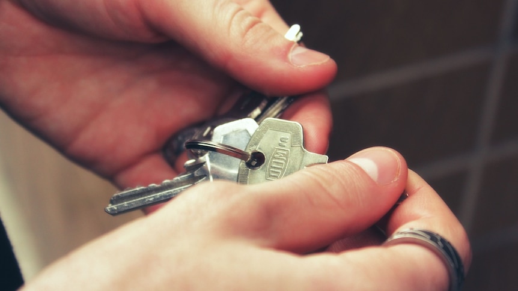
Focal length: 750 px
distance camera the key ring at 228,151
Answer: Approximately 24.9 centimeters.
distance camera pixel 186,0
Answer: Approximately 28.2 centimeters.
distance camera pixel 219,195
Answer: Approximately 20.5 centimeters.
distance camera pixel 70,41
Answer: Approximately 32.0 centimeters.
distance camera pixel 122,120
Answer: Approximately 32.2 centimeters.
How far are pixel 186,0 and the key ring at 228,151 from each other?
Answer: Best guess: 6.7 centimeters.
